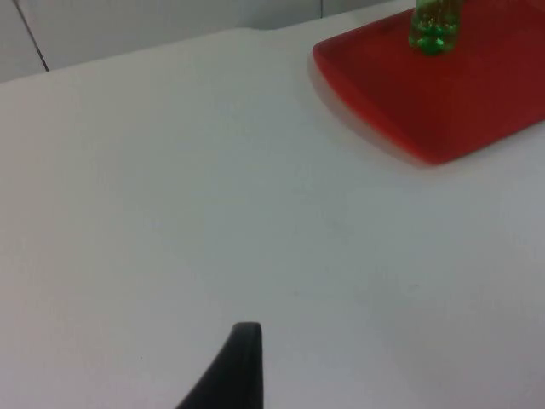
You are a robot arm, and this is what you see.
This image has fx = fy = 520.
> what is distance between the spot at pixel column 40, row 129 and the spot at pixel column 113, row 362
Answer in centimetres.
~33.4 cm
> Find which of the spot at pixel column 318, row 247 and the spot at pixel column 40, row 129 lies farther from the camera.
I'd go with the spot at pixel column 40, row 129.
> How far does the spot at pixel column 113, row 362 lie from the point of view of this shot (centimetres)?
Around 42.6 cm.
